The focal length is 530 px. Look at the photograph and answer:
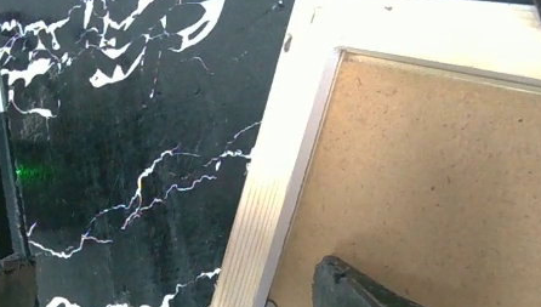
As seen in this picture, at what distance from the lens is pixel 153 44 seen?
214 mm

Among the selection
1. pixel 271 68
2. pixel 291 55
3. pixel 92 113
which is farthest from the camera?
pixel 92 113

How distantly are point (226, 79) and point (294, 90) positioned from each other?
0.043 m

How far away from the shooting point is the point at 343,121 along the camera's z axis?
0.157 m

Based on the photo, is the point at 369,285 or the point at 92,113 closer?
the point at 369,285

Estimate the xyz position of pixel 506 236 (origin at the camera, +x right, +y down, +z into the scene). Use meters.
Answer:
(0.056, 0.020, 0.133)

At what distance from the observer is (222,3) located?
197 mm

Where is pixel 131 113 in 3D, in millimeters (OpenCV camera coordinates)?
(-59, -17, 219)

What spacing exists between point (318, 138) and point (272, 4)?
5.4 cm

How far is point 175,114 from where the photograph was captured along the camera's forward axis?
20.5 centimetres

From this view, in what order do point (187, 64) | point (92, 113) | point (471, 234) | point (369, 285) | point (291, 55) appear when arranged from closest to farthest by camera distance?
point (369, 285) < point (471, 234) < point (291, 55) < point (187, 64) < point (92, 113)

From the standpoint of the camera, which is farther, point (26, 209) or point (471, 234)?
point (26, 209)

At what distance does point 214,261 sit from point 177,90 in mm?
68

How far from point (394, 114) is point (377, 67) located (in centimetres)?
1.4

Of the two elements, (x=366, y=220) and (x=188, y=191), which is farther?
(x=188, y=191)

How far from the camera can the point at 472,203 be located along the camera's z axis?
0.138 metres

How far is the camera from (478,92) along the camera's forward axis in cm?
13.9

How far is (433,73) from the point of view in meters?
0.146

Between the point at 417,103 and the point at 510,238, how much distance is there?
1.60 inches

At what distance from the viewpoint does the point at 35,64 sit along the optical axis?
0.259 meters

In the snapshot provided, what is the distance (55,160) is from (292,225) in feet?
0.457

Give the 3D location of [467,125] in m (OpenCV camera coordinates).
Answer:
(0.048, -0.007, 0.140)

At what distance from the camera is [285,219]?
0.533ft
